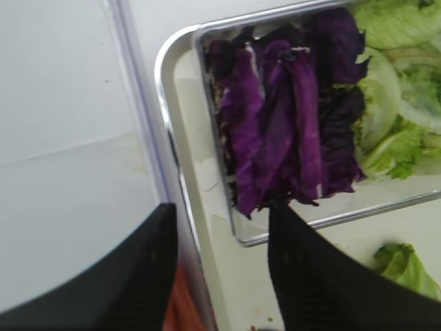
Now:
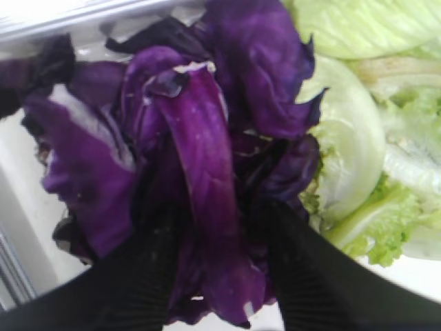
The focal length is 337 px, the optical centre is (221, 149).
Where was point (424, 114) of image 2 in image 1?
[423, 81]
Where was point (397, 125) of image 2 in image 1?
[407, 87]
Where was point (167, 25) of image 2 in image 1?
[287, 28]
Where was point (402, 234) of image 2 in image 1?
[412, 157]
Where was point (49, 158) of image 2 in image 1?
[225, 91]
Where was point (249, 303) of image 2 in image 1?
[320, 184]
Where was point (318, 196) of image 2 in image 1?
[362, 128]
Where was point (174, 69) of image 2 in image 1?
[291, 48]
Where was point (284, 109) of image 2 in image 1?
[349, 67]
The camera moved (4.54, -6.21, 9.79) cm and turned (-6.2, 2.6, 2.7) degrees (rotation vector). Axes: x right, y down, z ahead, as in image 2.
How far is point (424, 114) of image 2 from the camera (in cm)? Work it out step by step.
In image 1: (423, 81)
Lens distortion: small
Corrected for the turn = (423, 81) rotated by (6.2, -2.6, -2.7) degrees = (404, 35)
Shift in y = 35 - 114 = -79 px
Pixels from centre = 35 - 149 = -114 px
Depth = (focal length × move down - pixels from centre × move ahead) / shift = (337 × (-6.21) - (-114) × 9.79) / (-79) = (-2092.77 - (-1116.06)) / (-79) = -976.71 / (-79) = 12.4 cm
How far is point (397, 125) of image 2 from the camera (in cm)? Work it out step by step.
In image 1: (407, 87)
Lens distortion: small
Corrected for the turn = (407, 87) rotated by (6.2, -2.6, -2.7) degrees = (388, 42)
Shift in y = 42 - 125 = -83 px
Pixels from centre = 42 - 149 = -107 px
Depth = (focal length × move down - pixels from centre × move ahead) / shift = (337 × (-6.21) - (-107) × 9.79) / (-83) = (-2092.77 - (-1047.53)) / (-83) = -1045.24 / (-83) = 12.6 cm
